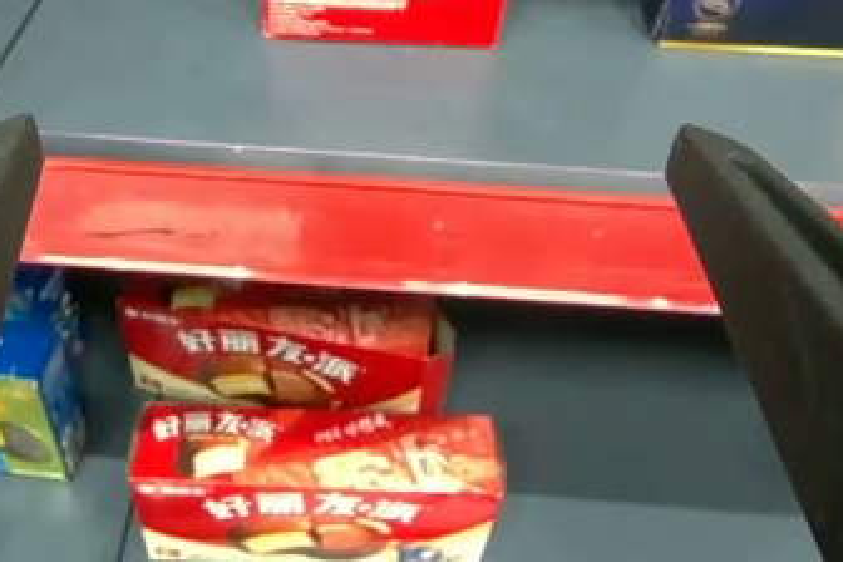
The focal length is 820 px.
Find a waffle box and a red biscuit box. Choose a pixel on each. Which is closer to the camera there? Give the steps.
Waffle box: pixel (269, 485), depth: about 52.8 cm
Red biscuit box: pixel (252, 344), depth: about 62.6 cm
Comparison: 52.8 < 62.6
Closer: waffle box
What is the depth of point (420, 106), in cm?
32.3
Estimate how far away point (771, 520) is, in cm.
63.2
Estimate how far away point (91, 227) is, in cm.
30.4
